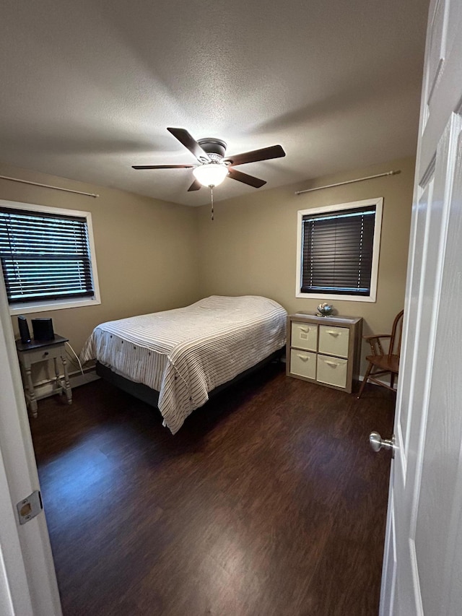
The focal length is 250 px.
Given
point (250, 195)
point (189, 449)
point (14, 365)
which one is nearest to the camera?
point (14, 365)

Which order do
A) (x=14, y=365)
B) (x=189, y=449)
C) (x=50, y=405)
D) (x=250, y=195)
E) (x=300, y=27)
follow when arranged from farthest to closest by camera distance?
(x=250, y=195) > (x=50, y=405) > (x=189, y=449) > (x=300, y=27) > (x=14, y=365)

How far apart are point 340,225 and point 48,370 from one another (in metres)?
3.79

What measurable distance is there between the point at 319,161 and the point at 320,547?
3.02 metres

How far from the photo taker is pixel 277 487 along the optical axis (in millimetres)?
1605

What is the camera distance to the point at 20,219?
8.54 ft

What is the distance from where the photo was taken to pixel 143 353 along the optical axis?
7.14ft

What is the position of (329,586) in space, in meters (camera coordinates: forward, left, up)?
(1.11, -0.44, -1.24)

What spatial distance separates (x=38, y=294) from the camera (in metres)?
2.80

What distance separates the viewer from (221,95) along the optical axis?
1.55 meters

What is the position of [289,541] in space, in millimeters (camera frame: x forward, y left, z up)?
(1292, -301, -1213)

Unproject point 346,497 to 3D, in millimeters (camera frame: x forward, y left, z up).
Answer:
(1530, -712, -1162)

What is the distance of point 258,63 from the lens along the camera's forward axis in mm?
1334

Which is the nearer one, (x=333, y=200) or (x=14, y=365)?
(x=14, y=365)

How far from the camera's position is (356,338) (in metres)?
2.76

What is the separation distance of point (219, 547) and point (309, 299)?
2.67m

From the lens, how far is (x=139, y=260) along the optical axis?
354 centimetres

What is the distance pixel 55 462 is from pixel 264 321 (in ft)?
7.41

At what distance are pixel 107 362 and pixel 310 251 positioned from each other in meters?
2.72

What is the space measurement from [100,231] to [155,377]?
6.95ft

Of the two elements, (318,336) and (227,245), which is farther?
(227,245)

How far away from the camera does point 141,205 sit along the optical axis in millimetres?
3484

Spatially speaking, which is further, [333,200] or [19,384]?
[333,200]
